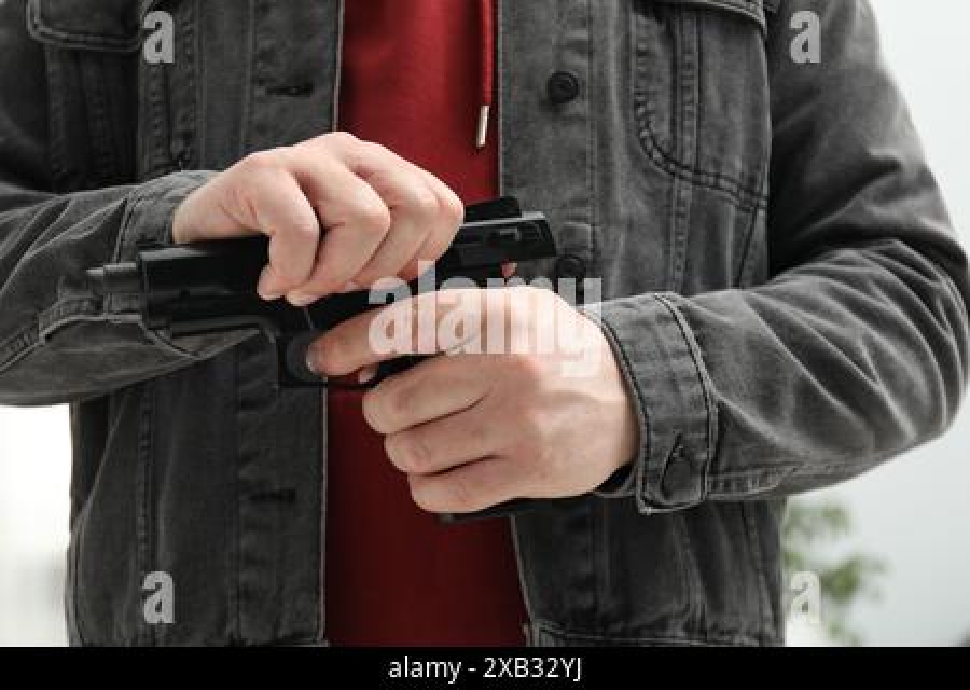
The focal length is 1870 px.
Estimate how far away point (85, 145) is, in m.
0.906
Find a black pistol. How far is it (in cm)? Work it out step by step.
Location: (294, 328)
Edges: (91, 290), (552, 255)
Size in the image = sqrt((552 - 91)^2 + (290 - 255)^2) = 462 px
Physical size ≈ 18.5 cm
Depth = focal length * physical size / size in the image = 1870 * 18.5 / 462 = 74.9 cm
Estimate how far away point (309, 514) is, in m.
0.847
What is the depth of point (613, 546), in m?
0.856
